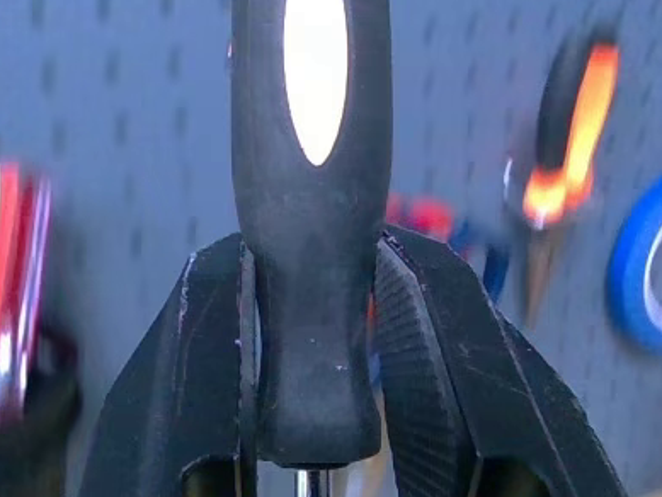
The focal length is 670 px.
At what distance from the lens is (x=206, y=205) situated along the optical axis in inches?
11.86

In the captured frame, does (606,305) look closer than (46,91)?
No

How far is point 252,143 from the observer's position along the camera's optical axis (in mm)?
93

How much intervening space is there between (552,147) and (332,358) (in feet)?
0.944

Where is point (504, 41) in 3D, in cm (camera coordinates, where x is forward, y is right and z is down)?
(36.0, 9.1, -11.0)

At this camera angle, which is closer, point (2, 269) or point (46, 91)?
point (2, 269)

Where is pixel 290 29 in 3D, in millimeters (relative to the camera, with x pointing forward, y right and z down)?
(90, -6, -30)

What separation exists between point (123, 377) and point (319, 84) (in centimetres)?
4.6

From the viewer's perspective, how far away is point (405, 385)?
0.081 m

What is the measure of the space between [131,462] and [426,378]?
31 millimetres

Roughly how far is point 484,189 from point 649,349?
168mm

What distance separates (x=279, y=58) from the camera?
90 mm

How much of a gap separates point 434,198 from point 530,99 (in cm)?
8.0

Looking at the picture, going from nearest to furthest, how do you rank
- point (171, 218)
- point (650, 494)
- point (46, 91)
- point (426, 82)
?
1. point (46, 91)
2. point (171, 218)
3. point (426, 82)
4. point (650, 494)

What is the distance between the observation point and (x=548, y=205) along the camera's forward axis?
36.3cm

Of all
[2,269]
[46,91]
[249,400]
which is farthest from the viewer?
[46,91]

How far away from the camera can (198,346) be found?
0.237 ft

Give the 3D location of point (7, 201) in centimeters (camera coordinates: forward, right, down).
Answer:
(20.3, -10.3, -1.5)

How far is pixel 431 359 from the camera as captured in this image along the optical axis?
7.3 centimetres

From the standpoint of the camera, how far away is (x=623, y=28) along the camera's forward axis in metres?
0.401

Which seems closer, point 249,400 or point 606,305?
point 249,400

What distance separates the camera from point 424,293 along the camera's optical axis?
8.5 cm

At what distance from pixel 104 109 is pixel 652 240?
31.3 centimetres
